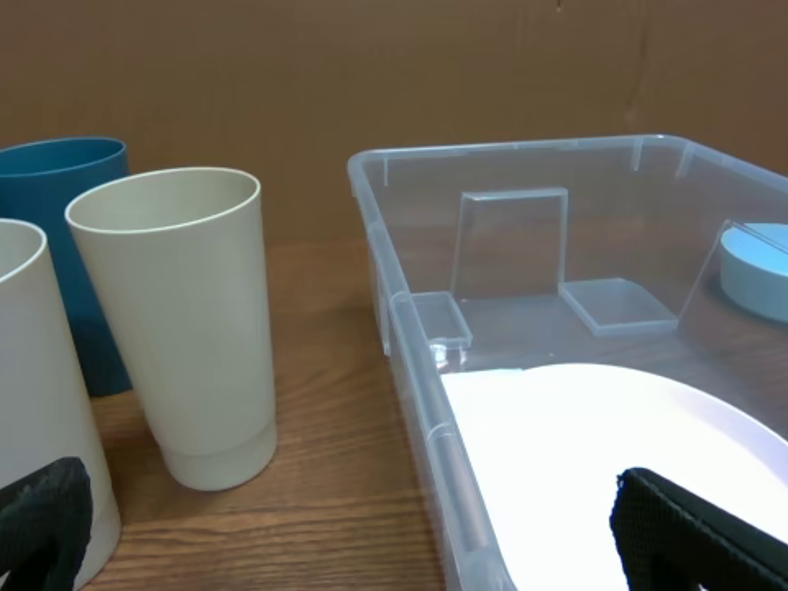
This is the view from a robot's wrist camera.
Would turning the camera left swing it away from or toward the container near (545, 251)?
away from

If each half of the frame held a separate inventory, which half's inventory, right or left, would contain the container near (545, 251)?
right

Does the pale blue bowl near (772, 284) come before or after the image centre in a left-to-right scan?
after

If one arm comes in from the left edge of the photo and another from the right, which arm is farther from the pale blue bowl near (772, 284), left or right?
left

